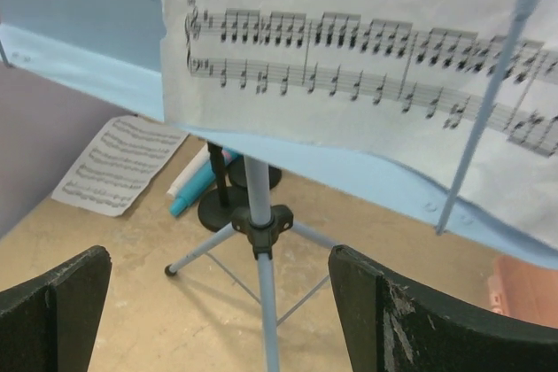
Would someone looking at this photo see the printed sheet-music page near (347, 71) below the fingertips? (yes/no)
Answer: no
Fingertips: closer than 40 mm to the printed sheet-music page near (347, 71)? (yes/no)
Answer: no
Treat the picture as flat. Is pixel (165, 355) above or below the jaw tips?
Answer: below
